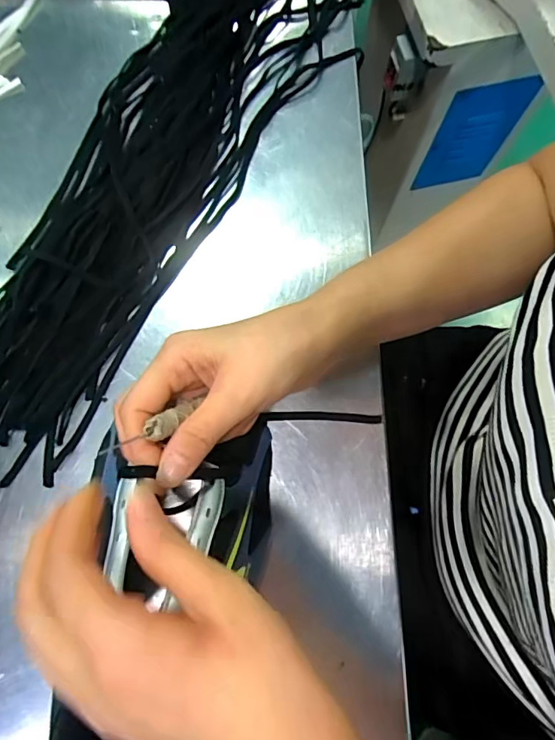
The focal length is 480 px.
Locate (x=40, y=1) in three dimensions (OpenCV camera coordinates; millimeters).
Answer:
(-230, -357, 437)

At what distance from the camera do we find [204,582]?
19.5 centimetres

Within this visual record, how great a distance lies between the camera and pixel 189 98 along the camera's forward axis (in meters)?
0.400

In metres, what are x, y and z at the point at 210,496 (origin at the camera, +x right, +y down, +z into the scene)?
(-0.041, 0.076, 0.299)

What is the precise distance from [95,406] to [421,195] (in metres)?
0.781

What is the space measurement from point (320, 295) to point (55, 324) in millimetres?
209

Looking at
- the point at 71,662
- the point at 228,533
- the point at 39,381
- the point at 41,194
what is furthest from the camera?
the point at 41,194

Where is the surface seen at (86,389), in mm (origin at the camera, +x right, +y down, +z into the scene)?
(-143, 14, 361)

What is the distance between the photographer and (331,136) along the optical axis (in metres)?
0.417

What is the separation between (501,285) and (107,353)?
11.13 inches

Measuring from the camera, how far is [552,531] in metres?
0.209

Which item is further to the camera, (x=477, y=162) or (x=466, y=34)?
(x=477, y=162)

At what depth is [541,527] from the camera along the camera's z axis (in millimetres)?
215

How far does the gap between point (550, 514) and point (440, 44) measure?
1.967 ft

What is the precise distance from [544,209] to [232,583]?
281 mm

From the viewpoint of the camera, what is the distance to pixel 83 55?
1.388 ft

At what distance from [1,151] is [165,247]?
0.611 feet

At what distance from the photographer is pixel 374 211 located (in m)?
0.981

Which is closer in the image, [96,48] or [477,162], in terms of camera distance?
[96,48]

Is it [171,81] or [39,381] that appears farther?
[171,81]

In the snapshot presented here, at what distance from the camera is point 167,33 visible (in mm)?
428

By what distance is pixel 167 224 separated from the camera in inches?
14.90

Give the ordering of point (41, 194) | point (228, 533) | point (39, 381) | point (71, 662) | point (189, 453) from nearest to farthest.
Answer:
point (71, 662) → point (189, 453) → point (228, 533) → point (39, 381) → point (41, 194)
